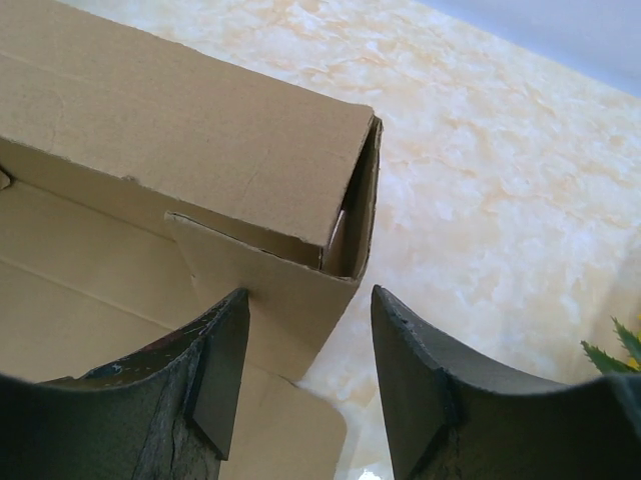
Would taping a card over the left half of the image leave the small pineapple @ (604,362) mostly uncovered?

yes

To slide the small pineapple @ (604,362) away from the centre of the photo, which side of it should you push on, right or left?

left

